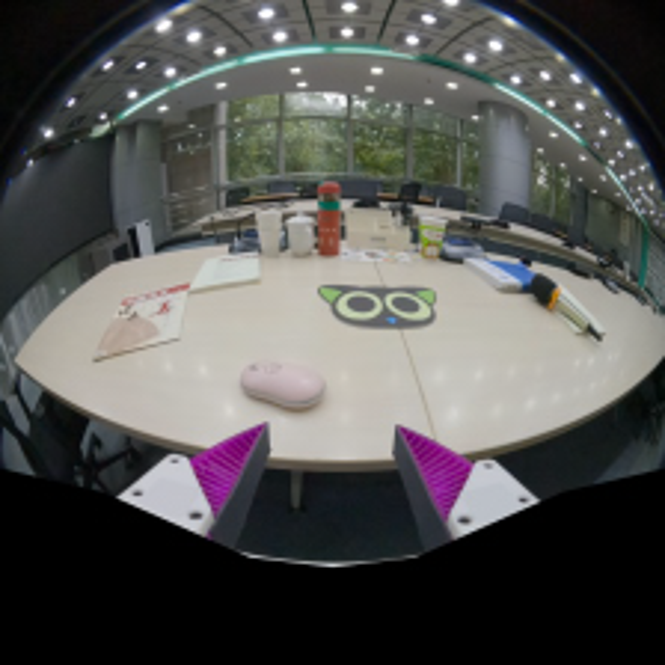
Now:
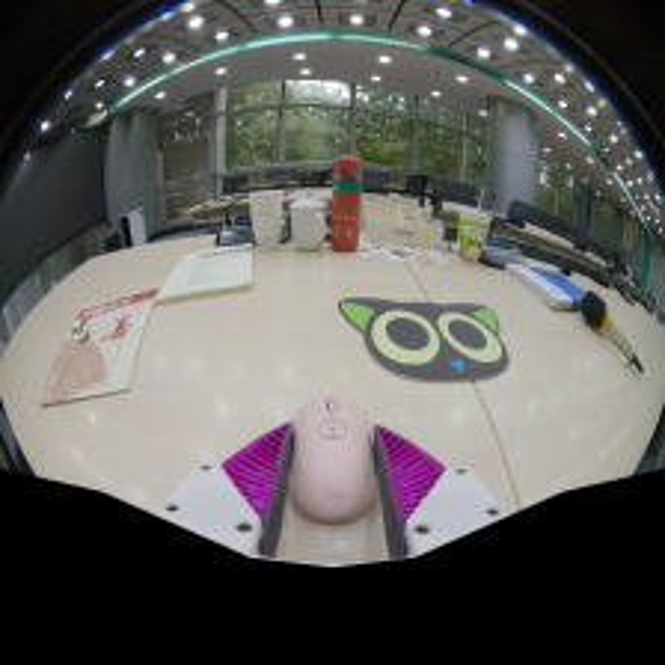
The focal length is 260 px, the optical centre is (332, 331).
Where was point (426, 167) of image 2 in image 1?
[423, 173]
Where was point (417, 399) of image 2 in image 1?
[358, 336]
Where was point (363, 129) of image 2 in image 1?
[361, 137]
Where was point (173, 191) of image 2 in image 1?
[177, 203]
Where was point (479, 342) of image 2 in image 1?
[413, 309]
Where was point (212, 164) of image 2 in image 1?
[215, 176]
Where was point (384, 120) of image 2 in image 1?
[381, 128]
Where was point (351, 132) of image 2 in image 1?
[348, 142]
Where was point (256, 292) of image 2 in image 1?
[263, 284]
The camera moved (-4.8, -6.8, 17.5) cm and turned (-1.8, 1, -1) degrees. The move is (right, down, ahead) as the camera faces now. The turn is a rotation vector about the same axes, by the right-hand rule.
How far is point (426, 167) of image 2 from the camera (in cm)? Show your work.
Same point in image 1: (423, 173)
Lens distortion: too large to triangulate
Estimated depth ≈ 435.9 cm
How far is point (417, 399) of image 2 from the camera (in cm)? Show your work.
Same point in image 1: (358, 336)
Lens distortion: small
With the camera's turn undone = (358, 336) rotated by (1.8, -1, 1) degrees = (353, 328)
Disparity in y = 328 − 399 = -71 px
Pixels from centre = 328 − 331 = -3 px
Depth = (focal length × move down − pixels from centre × move ahead) / disparity = (260 × (-6.8) − (-3) × 17.5) / (-71) = (-1768 − (-52.5)) / (-71) = -1715.5 / (-71) = 24.2 cm
